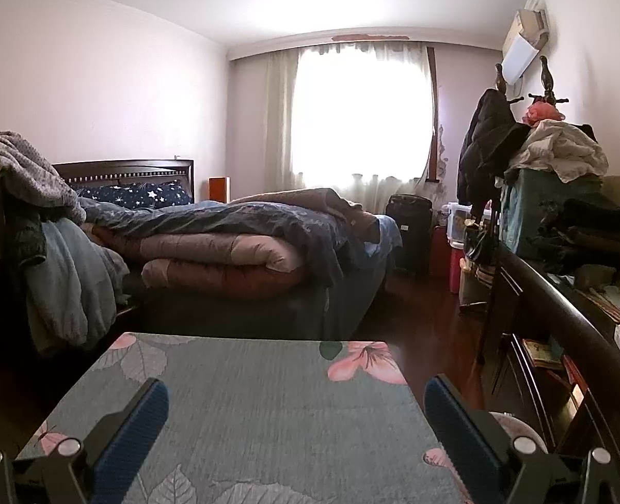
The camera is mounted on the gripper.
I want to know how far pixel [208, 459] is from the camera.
Maybe 30.7 cm.
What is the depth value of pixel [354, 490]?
Somewhere near 27.3 cm.
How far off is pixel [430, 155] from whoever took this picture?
Its depth is about 294.7 cm.
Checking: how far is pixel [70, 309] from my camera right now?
I'd say 64.0 cm.
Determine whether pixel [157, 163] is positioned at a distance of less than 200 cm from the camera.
No.
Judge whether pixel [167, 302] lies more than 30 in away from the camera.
Yes.
